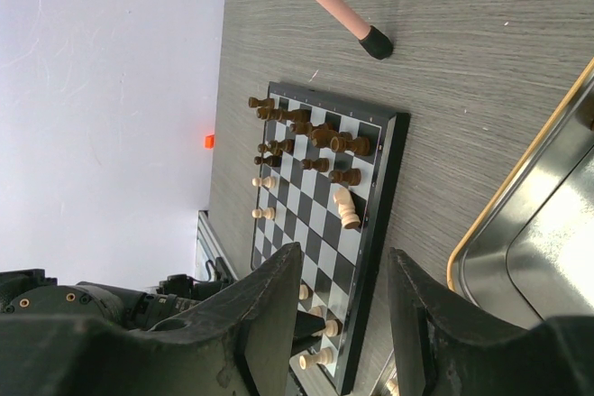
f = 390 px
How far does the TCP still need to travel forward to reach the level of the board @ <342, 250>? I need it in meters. That'd be 0.128 m.
